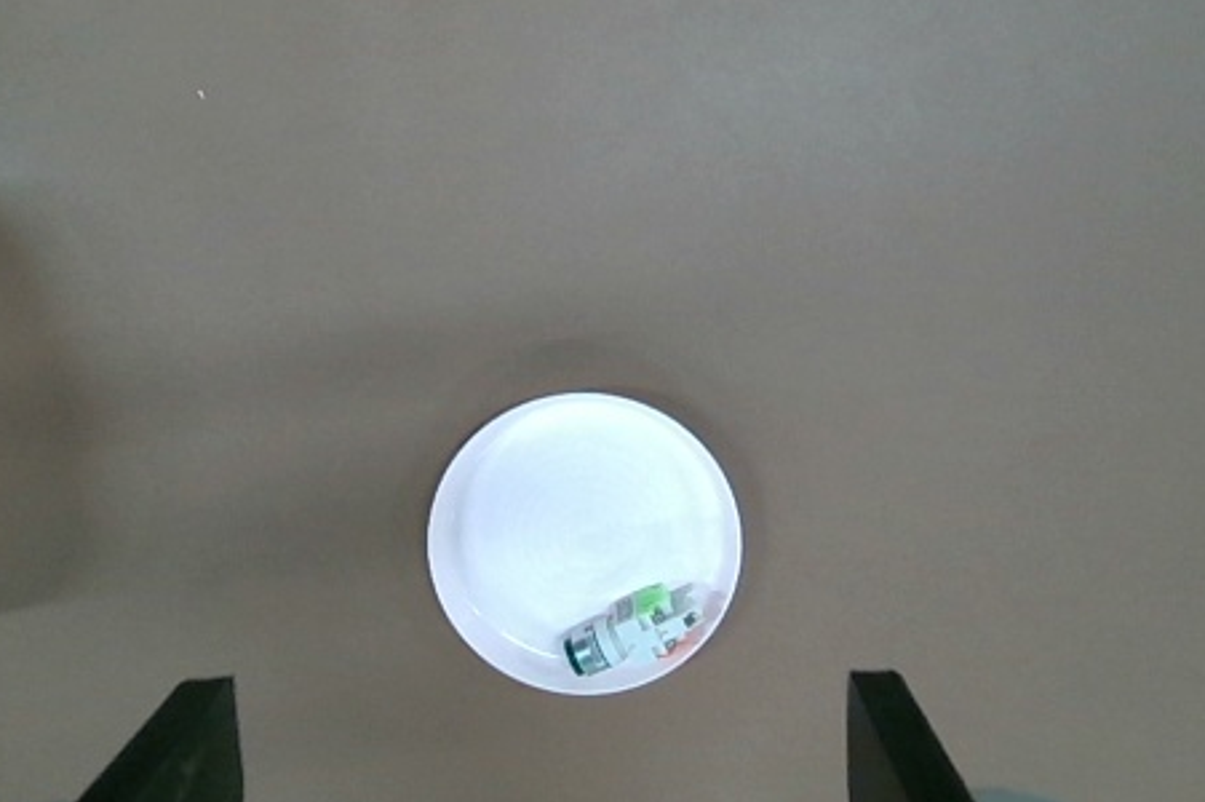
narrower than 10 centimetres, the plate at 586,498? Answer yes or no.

No.

